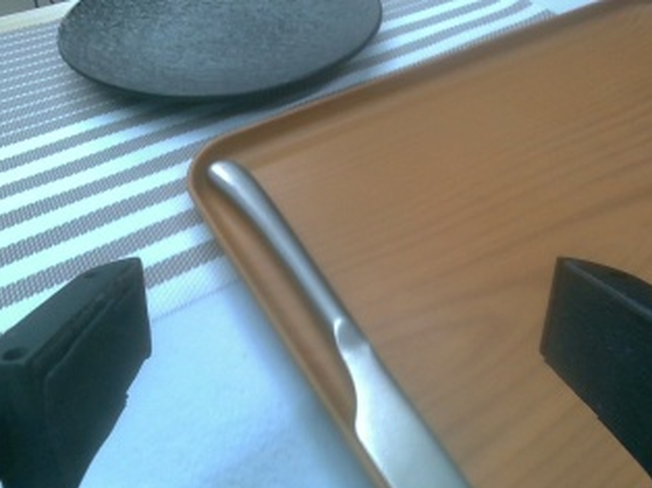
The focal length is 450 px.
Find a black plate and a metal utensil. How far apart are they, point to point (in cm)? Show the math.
Black plate: pixel (177, 48), depth: about 28.8 cm
Metal utensil: pixel (420, 472), depth: about 13.3 cm
Difference across the image: about 22.6 cm
Depth difference = 28.8 - 13.3 = 15.5 cm
Total distance = sqrt(difference across the image^2 + depth difference^2) = sqrt(22.6^2 + 15.5^2) = 27.4 cm
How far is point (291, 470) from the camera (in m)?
0.139
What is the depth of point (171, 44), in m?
0.292
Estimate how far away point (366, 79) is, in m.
0.274
